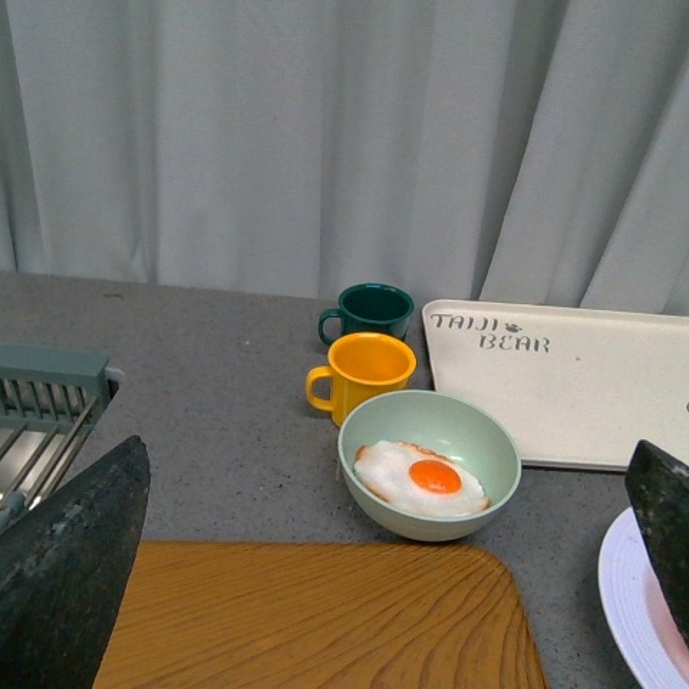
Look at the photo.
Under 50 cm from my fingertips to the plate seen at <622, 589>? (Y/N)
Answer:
Y
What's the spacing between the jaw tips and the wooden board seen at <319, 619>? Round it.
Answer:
0.29 m
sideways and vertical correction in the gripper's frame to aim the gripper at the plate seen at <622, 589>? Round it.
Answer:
right by 0.18 m and down by 0.24 m
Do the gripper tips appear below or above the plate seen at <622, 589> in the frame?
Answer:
above
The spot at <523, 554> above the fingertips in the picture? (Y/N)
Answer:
N
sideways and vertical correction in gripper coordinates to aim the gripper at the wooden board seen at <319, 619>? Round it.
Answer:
left by 0.02 m and down by 0.25 m
